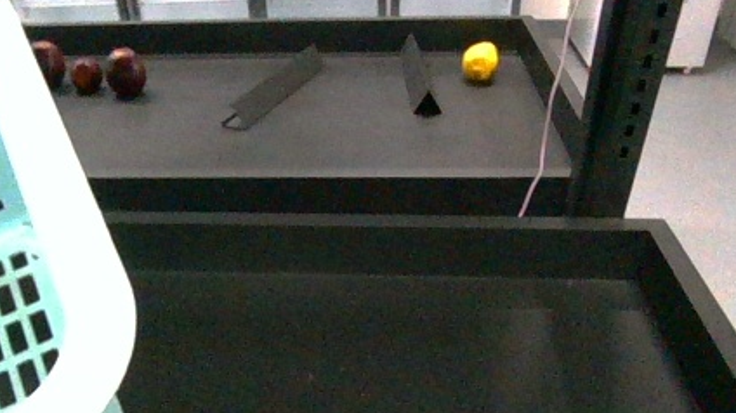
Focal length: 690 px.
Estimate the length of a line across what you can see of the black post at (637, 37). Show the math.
True size ≈ 7.2 cm
Opposite edges: (601, 27), (669, 46)
Size in pixels = √((669 − 601)² + (46 − 27)²) = 71 px
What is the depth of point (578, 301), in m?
0.79
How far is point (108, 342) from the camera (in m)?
0.17
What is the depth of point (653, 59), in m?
0.71
